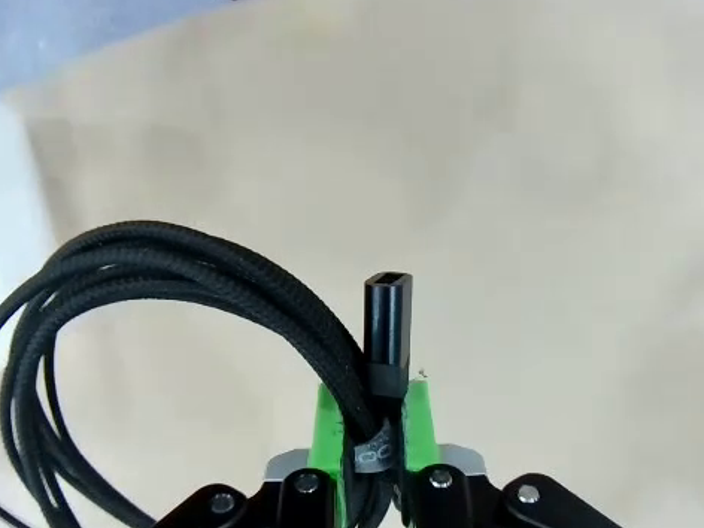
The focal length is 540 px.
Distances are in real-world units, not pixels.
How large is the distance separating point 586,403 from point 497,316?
9.7cm

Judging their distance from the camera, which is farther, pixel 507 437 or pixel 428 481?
pixel 507 437

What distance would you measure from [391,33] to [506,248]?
0.167m

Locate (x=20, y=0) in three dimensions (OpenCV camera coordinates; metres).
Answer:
(-1.003, -0.797, 1.278)

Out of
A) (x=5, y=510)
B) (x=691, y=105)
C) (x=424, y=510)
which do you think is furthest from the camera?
(x=5, y=510)

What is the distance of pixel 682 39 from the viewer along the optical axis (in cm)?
33.5

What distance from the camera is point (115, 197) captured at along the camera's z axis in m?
0.368

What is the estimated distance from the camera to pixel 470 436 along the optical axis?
1.205 feet

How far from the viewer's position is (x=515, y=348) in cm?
36.1

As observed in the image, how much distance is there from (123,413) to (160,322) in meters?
0.082

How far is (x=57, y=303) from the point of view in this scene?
14.0 centimetres

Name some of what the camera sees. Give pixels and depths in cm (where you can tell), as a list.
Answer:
- coiled black cable (126, 293)
- table (572, 217): 35.1 cm

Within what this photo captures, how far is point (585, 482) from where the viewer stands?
0.365 meters

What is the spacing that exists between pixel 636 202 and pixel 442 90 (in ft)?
0.521

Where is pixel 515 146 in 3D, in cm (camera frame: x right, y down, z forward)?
(11.0, -8.0, 35.0)

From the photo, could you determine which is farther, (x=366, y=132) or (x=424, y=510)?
(x=366, y=132)

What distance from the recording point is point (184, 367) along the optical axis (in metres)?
0.375

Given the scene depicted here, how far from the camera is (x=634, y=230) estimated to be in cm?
34.9
